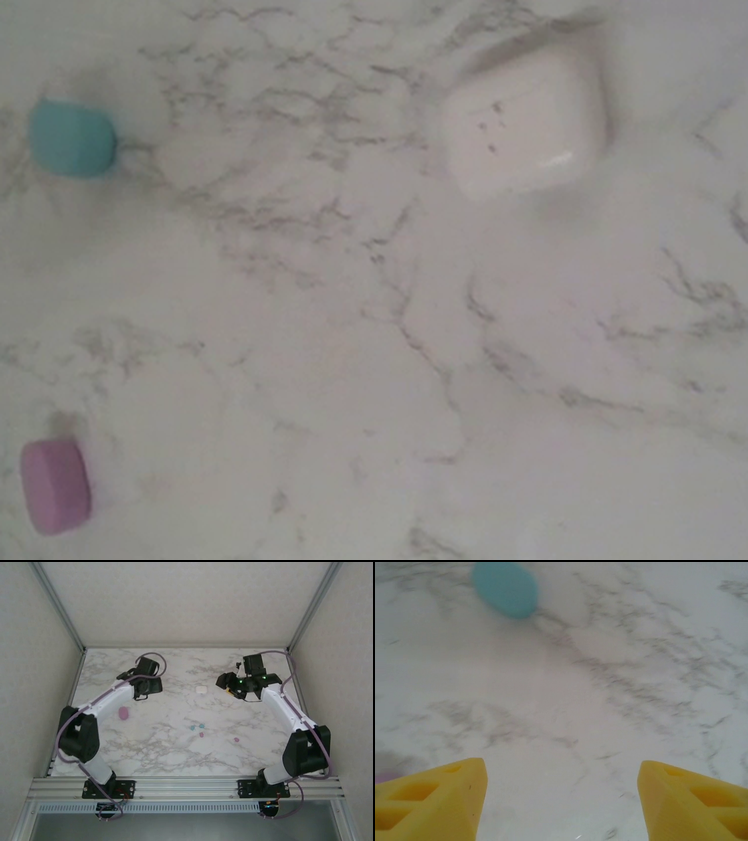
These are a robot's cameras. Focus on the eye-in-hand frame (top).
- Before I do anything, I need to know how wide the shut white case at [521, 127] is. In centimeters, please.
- It measures about 5.7 cm.
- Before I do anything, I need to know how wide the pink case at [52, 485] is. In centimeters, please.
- It measures about 3.8 cm.
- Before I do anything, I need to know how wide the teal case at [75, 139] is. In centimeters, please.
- It measures about 3.8 cm.
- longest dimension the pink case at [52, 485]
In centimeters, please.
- About 5.7 cm.
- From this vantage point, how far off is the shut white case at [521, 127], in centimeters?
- It's 25.4 cm away.
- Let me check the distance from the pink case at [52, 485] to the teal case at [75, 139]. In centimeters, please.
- About 20.8 cm, straight-line.
